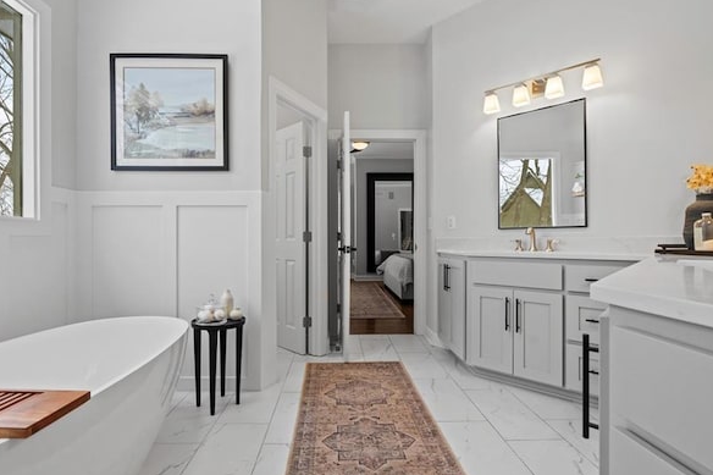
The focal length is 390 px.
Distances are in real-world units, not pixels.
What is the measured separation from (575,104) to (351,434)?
2.75 metres

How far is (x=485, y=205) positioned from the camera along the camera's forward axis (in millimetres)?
3436

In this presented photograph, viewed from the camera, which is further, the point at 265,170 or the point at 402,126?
the point at 402,126

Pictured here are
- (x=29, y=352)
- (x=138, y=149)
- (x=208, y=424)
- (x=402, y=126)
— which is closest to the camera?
(x=29, y=352)

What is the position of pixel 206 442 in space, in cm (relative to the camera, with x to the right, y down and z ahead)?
(-75, 103, 193)

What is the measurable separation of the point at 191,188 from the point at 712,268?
8.65ft

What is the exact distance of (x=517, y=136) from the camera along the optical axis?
324 centimetres

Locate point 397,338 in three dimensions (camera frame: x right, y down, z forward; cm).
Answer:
(41, 103, 395)

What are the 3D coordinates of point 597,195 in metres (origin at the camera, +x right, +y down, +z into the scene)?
(1.72, -0.30, 2.81)

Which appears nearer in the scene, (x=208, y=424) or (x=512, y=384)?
(x=208, y=424)

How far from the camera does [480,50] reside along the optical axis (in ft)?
11.3

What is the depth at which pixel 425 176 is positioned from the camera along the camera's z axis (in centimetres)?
400

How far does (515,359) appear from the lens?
8.72 ft

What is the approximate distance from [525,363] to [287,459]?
1.66 m

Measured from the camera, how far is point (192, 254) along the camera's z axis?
8.50ft

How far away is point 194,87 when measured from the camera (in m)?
2.57

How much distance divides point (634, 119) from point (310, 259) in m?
2.56

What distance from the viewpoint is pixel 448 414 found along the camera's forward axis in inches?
89.8

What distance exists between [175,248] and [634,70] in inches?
131

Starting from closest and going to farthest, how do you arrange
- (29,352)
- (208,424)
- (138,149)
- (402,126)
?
1. (29,352)
2. (208,424)
3. (138,149)
4. (402,126)

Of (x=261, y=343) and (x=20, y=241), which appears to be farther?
(x=261, y=343)

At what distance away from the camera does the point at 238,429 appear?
6.84ft

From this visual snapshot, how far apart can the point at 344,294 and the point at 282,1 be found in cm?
228
